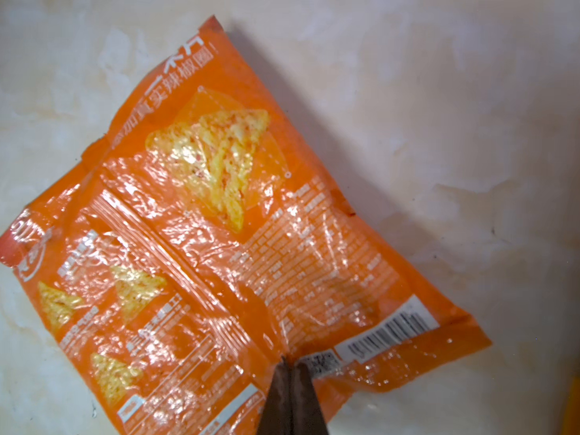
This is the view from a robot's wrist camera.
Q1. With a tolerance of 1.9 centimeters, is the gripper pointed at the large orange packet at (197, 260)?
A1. No.

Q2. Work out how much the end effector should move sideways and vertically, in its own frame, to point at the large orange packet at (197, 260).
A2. Left 0.033 meters; up 0.032 meters.

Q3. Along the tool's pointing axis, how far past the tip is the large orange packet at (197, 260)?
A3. 0.021 meters.

